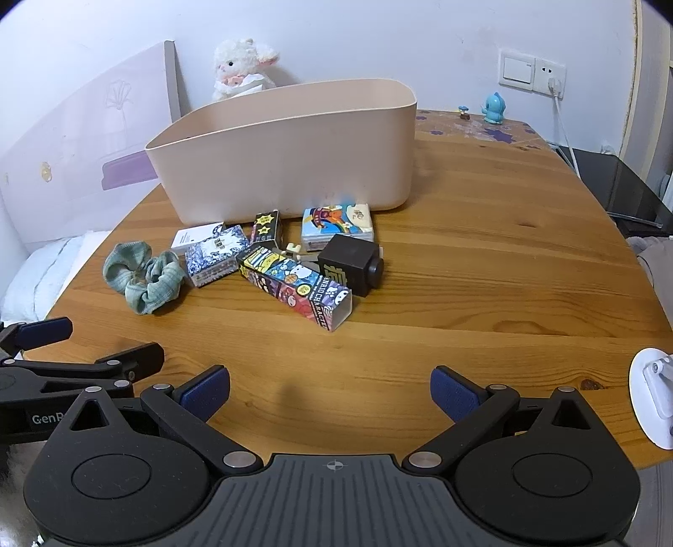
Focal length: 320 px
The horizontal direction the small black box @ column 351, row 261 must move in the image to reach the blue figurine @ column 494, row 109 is right.
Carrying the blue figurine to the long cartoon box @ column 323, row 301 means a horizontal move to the left in the frame.
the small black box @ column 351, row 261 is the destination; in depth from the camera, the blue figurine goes closer
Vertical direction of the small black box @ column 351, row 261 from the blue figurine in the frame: down
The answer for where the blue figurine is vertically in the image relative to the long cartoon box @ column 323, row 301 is up.
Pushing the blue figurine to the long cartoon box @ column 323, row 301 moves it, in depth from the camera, closer
